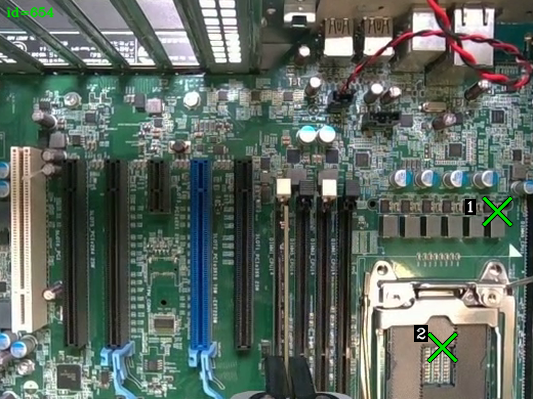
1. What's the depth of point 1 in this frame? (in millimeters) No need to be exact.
200
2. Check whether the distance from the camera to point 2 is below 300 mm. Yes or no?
Yes.
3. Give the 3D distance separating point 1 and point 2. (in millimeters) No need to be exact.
73
